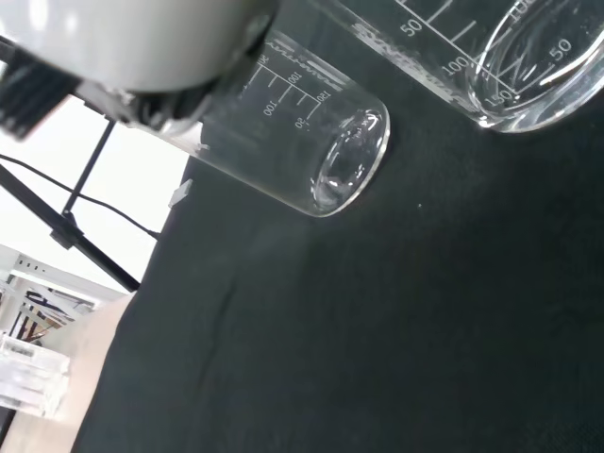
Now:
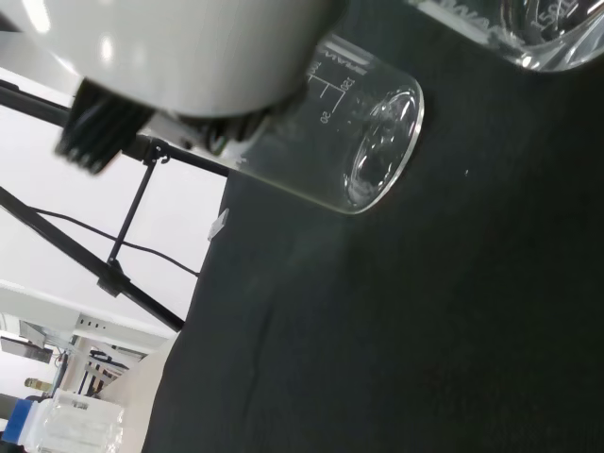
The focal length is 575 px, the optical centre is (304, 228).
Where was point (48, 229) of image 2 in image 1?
[2, 173]
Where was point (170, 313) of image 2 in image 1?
[121, 270]
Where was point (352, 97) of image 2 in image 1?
[325, 108]
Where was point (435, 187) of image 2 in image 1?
[392, 210]
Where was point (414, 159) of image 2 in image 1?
[377, 179]
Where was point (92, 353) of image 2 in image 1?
[28, 294]
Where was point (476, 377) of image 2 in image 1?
[409, 381]
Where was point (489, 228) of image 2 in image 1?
[433, 258]
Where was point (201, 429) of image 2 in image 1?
[155, 391]
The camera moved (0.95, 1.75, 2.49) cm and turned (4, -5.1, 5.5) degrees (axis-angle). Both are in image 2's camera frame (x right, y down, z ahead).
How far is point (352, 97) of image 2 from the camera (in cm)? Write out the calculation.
Match in image 1: (325, 108)
Lens distortion: small
With the camera's turn undone = (325, 108) rotated by (-4, 5.1, -5.5) degrees = (366, 145)
Parallax in y = 145 - 97 = 48 px
Pixels from centre = 145 - 228 = -83 px
Depth = (focal length · move down - pixels from centre · move ahead) / parallax = (575 · 1.75 - (-83) · 2.49) / 48 = (1006.25 - (-206.67)) / 48 = 1212.92 / 48 = 25.3 cm
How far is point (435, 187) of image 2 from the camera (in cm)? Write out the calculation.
Match in image 1: (392, 210)
Lens distortion: small
With the camera's turn undone = (392, 210) rotated by (-4, 5.1, -5.5) degrees = (445, 239)
Parallax in y = 239 - 187 = 52 px
Pixels from centre = 239 - 228 = 11 px
Depth = (focal length · move down - pixels from centre · move ahead) / parallax = (575 · 1.75 - 11 · 2.49) / 52 = (1006.25 - 27.39) / 52 = 978.86 / 52 = 18.8 cm
